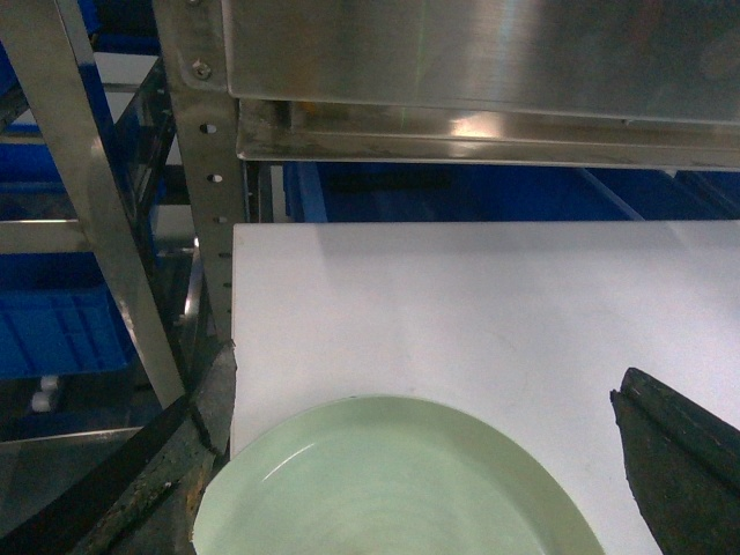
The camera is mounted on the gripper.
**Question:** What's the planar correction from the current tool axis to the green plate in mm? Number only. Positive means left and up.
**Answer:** [+8, -129]

